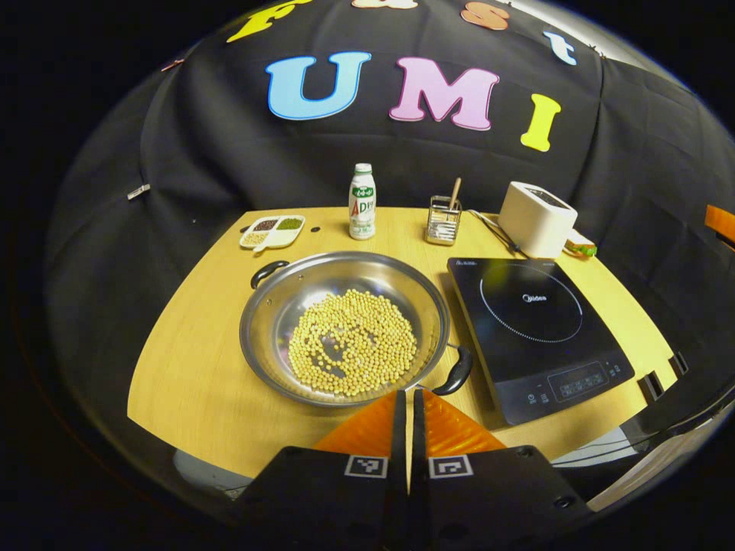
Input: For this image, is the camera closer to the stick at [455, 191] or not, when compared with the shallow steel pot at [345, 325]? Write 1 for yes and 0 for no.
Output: 0
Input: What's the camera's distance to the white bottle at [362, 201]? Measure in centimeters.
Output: 52.5
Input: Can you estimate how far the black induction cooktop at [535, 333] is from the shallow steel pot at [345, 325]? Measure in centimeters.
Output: 28.8
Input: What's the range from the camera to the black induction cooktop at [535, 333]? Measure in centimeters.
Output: 28.7
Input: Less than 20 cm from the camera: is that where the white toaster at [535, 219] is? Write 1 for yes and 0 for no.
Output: 0
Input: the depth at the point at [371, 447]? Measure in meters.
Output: 0.082
